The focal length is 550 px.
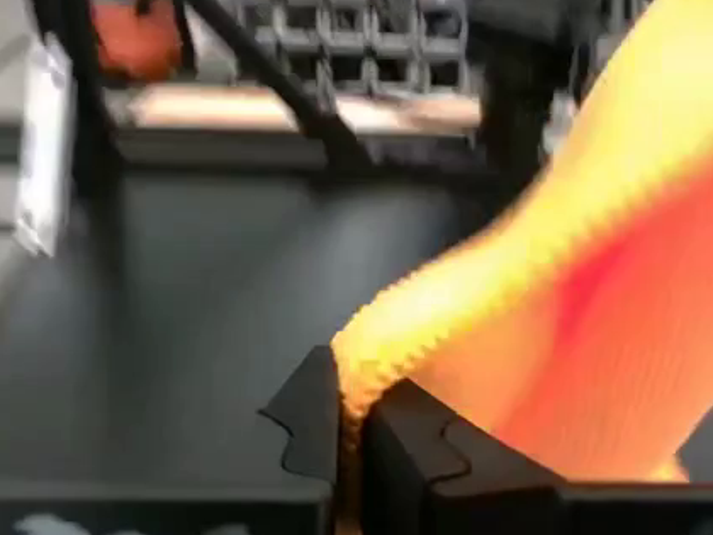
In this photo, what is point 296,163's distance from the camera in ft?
1.47

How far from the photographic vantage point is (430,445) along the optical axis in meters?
0.07

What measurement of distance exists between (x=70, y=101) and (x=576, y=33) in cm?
36.7

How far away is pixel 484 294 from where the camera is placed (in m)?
0.09

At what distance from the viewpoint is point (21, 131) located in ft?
1.46

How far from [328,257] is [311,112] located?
0.439 feet

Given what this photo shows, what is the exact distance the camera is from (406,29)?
1.90 metres

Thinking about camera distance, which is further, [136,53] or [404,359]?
[136,53]

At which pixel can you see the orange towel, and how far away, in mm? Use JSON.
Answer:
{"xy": [365, 367], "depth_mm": 87}

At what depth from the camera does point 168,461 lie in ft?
0.79

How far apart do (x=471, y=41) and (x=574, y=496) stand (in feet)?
1.50

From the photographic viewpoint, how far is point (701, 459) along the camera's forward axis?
0.28 m

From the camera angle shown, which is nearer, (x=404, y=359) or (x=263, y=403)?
(x=404, y=359)

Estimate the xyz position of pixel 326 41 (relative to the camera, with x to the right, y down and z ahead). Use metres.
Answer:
(-0.106, -0.768, 1.880)

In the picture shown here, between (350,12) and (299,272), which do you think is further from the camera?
(350,12)

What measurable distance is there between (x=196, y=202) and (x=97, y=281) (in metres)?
0.11

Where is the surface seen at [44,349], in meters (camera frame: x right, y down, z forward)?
(-0.171, 0.045, 0.282)

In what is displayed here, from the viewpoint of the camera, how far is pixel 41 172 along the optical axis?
0.36m
